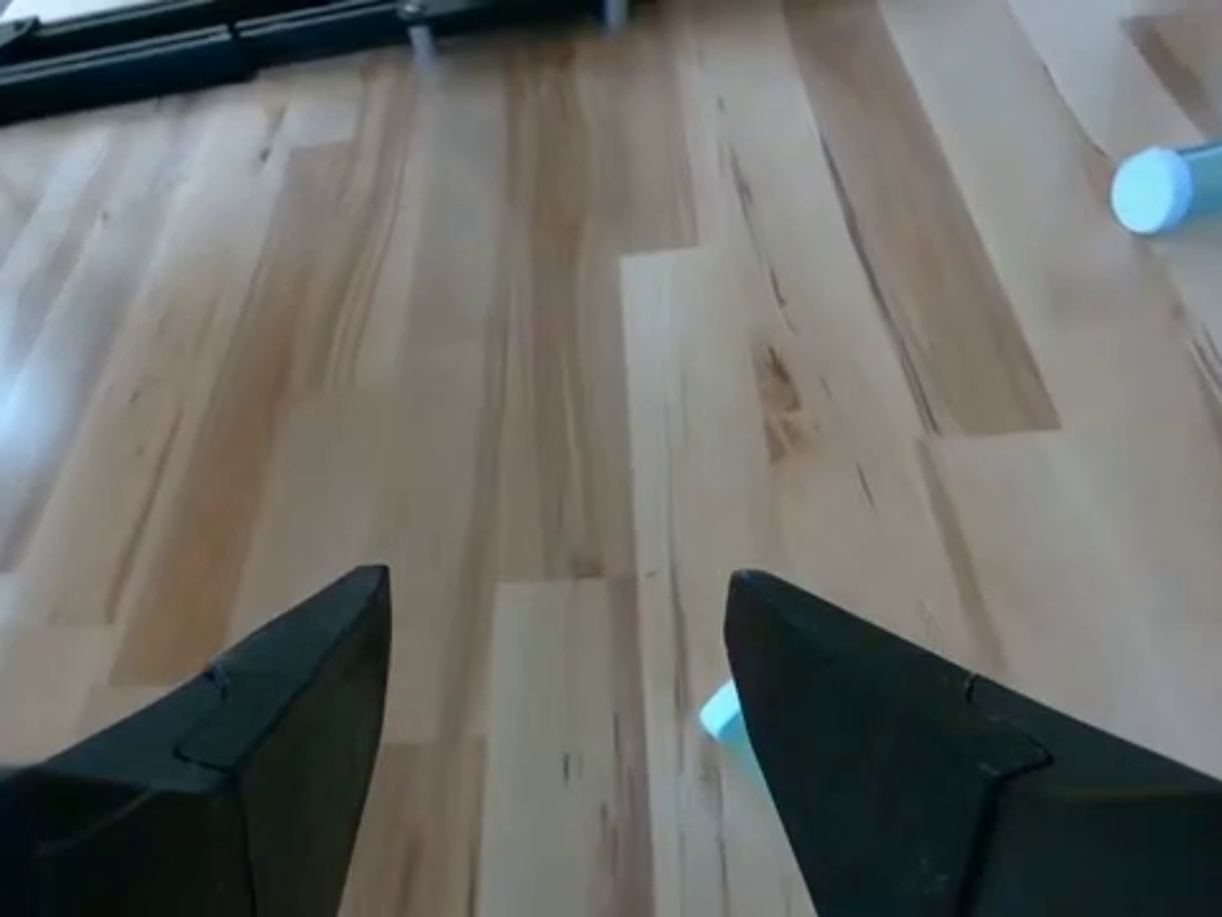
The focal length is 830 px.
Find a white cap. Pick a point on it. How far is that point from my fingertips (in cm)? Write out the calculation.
Where the fingertips would meet: at (576, 609), depth ≈ 11.0 cm
White cap: at (1151, 189), depth ≈ 27.6 cm
Ahead = object depth − fingertip depth = 27.6 − 11.0 = 16.6 cm
Right of the fingertips ≈ 21.1 cm
Down from the fingertips ≈ -11.2 cm
Distance = √(ahead² + right² + down²) = √(16.6² + 21.1² + (-11.2)²) = 29.1 cm
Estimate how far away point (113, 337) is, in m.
0.365
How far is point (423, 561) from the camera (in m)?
0.266
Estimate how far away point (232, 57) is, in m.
0.475
